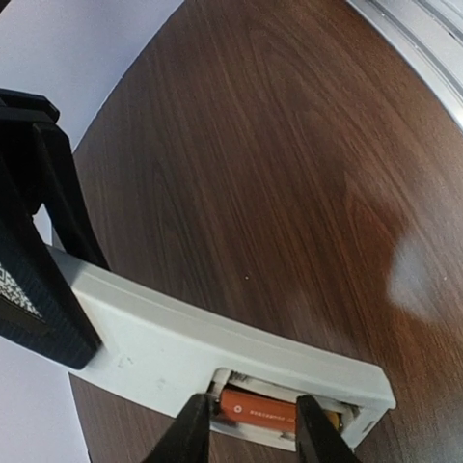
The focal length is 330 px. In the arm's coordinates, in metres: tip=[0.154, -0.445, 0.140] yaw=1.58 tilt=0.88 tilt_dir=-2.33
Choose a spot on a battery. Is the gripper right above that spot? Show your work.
Battery: pixel (258, 411)
Where the gripper would land: (252, 409)
Offset right in the image ≈ 0.003 m
Offset up in the image ≈ 0.001 m
Image right, in the arm's axes = (cos(yaw), sin(yaw)) = (cos(1.58), sin(1.58)) = (-0.009, 1.000)
Image up, in the arm's axes = (-sin(yaw), cos(yaw)) = (-1.000, -0.009)
Move = offset right × image right + offset up × image up = 0.003 × (-0.009, 1.000) + 0.001 × (-1.000, -0.009) = (-0.001, 0.003) m
Goal = tip + move = (0.154, -0.445) + (-0.001, 0.003) = (0.153, -0.442) m
Distance to move = √((-0.001)² + 0.003²) = 0.003 m
Lined up (within 0.02 m)? 0.003 < 0.02, so yes
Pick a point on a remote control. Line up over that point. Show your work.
Remote control: pixel (173, 338)
Where the gripper would land: (252, 409)
Offset right in the image ≈ -0.010 m
Offset up in the image ≈ 0.025 m
Image right, in the arm's axes = (cos(yaw), sin(yaw)) = (cos(1.58), sin(1.58)) = (-0.009, 1.000)
Image up, in the arm's axes = (-sin(yaw), cos(yaw)) = (-1.000, -0.009)
Move = offset right × image right + offset up × image up = -0.010 × (-0.009, 1.000) + 0.025 × (-1.000, -0.009) = (-0.025, -0.010) m
Goal = tip + move = (0.154, -0.445) + (-0.025, -0.010) = (0.129, -0.455) m
Distance to move = √((-0.025)² + (-0.010)²) = 0.027 m
Lined up before the move (within 0.02 m)? 0.027 ≥ 0.02, so no
